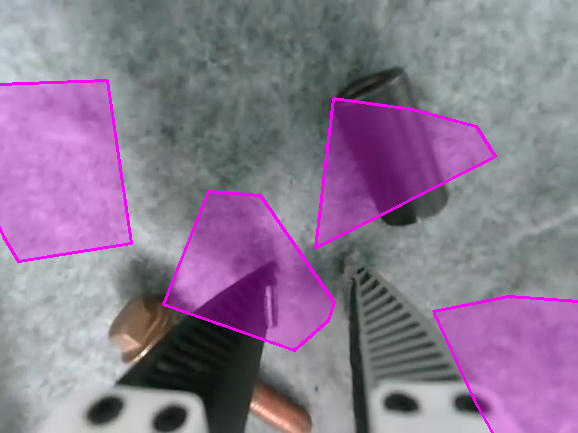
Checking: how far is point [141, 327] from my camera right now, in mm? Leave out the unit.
113
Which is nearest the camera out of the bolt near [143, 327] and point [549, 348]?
bolt near [143, 327]
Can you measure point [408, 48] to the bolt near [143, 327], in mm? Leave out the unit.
99
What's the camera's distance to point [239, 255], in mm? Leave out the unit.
115
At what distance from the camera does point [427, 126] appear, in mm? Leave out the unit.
103
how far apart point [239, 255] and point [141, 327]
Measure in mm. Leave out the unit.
34
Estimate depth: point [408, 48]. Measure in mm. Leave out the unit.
95
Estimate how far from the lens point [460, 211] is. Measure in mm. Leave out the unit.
113
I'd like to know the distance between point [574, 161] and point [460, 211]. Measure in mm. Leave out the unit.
32
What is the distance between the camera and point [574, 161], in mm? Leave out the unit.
108
